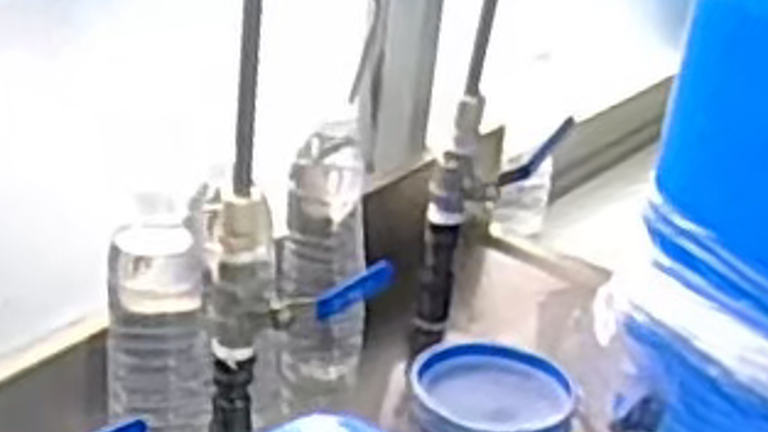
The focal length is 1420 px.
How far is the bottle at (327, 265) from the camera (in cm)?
104.0
